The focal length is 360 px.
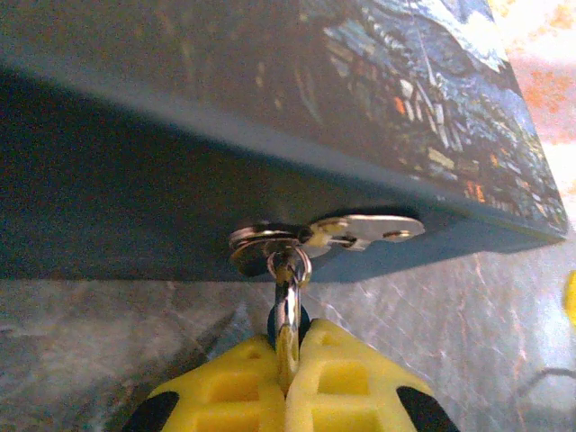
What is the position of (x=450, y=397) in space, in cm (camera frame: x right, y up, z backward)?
(7.9, -8.6, -16.6)

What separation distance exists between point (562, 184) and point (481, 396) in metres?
0.445

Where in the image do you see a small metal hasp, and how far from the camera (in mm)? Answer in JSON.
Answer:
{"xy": [342, 231], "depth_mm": 66}

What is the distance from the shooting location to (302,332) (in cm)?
9.0

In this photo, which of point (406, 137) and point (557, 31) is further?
point (557, 31)

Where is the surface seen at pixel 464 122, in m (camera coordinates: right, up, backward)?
(0.039, 0.020, -0.076)

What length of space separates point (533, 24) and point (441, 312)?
0.468 meters

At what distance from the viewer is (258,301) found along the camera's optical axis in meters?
0.115

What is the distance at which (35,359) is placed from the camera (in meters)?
0.075

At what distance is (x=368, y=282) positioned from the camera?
154mm

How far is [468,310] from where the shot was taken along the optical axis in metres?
0.205

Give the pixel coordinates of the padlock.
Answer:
(300,317)

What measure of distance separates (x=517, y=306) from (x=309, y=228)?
26.1cm

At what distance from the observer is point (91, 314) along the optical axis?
8.4 centimetres

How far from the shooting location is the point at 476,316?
210mm

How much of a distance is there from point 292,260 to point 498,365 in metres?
0.201

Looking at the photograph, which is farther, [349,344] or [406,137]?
[349,344]

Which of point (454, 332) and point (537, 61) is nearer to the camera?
point (454, 332)

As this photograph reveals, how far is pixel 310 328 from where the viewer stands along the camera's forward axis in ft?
0.293
